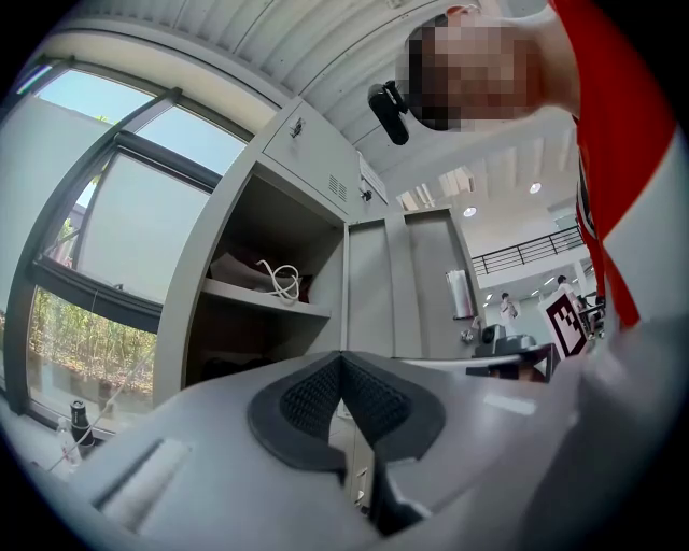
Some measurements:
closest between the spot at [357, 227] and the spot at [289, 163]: The spot at [289, 163].
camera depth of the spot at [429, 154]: 142.6 cm.
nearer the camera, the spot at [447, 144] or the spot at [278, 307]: The spot at [278, 307].
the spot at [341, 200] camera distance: 41.1 cm.
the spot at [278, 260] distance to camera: 57.4 cm.
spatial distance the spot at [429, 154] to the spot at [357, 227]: 183.1 cm.
